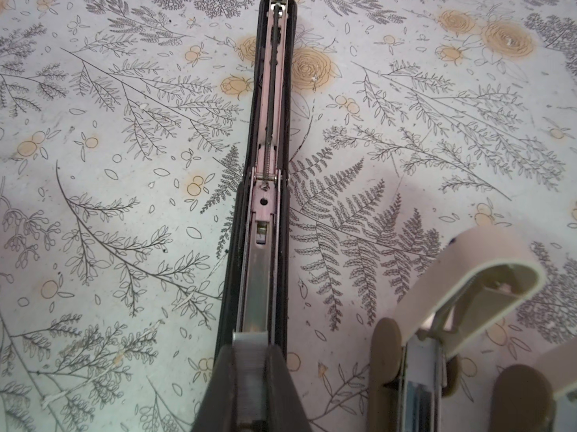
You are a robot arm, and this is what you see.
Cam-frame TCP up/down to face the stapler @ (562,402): down
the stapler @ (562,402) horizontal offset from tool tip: 12.6 cm to the right
